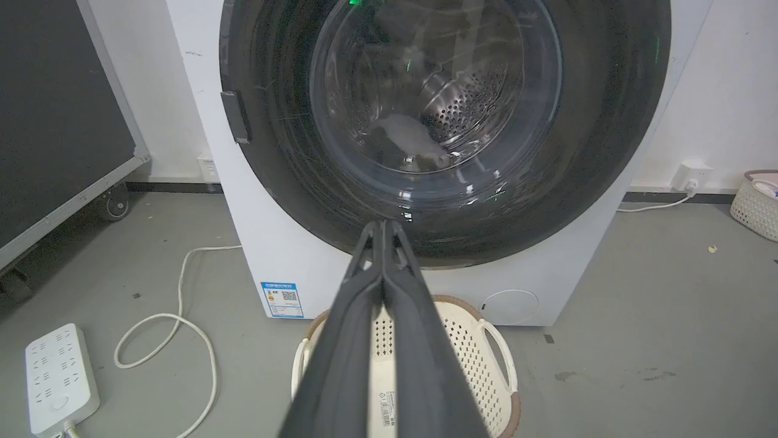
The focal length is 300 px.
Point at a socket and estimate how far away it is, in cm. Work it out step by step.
Location: (693, 169)
Edges: (683, 191), (701, 160)
Span in the image = √((701 - 683)² + (191 - 160)²) = 36 px
Real span ≈ 12.5 cm
Distance from the camera = focal length · real span / span in the image = 300 · 12.5 / 36 = 104.2 cm
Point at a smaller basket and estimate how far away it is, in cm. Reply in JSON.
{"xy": [495, 394], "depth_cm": 43.4}
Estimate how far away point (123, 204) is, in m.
1.005
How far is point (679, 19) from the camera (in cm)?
30.4
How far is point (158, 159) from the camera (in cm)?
106.4
